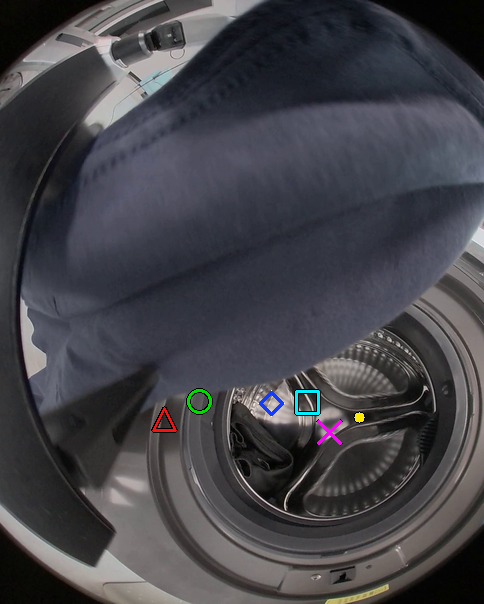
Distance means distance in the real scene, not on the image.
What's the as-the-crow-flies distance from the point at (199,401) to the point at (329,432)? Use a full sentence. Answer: A string stretched from the point at (199,401) to the point at (329,432) would measure 31.6 cm.
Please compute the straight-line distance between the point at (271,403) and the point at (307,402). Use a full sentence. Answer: The estimated distance from the point at (307,402) to the point at (271,403) is 10.9 cm.
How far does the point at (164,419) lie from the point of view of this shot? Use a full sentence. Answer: The distance between the lens and the point at (164,419) is 19.5 cm.
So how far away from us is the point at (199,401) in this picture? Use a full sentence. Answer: The distance from the camera to the point at (199,401) is 20.0 cm.
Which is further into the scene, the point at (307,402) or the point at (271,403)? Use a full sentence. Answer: Of the point at (307,402) and the point at (271,403), the one sitting further away is the point at (271,403).
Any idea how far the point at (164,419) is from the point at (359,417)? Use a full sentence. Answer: The point at (164,419) and the point at (359,417) sit about 39.0 cm from each other.
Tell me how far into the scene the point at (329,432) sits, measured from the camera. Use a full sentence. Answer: From where the picture was taken, the point at (329,432) is about 28.6 cm away.
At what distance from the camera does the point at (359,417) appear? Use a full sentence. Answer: The z-distance from the camera to the point at (359,417) is 26.9 cm.
